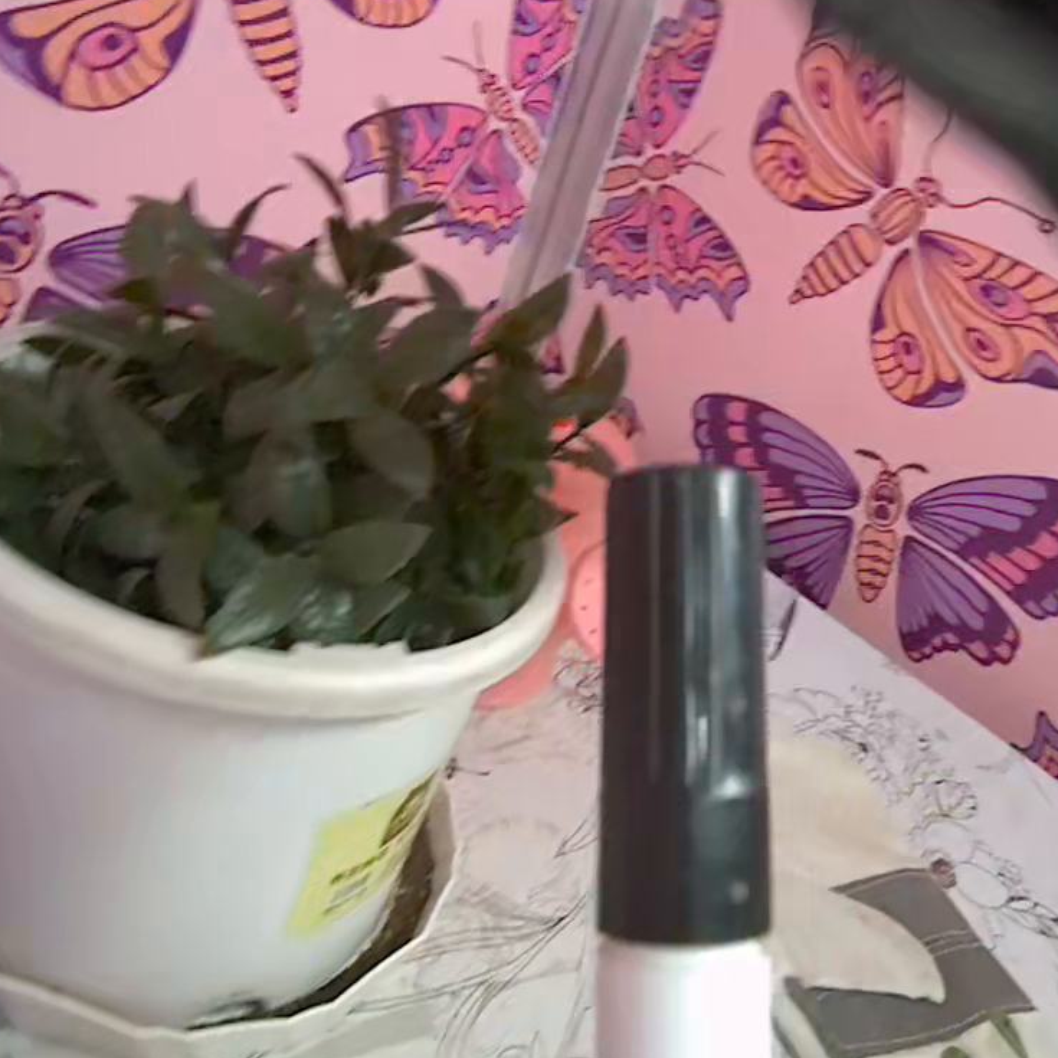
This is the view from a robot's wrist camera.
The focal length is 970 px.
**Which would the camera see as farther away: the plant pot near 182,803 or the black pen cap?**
The plant pot

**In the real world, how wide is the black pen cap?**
Roughly 12 millimetres

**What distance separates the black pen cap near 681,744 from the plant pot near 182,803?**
Roughly 193 millimetres

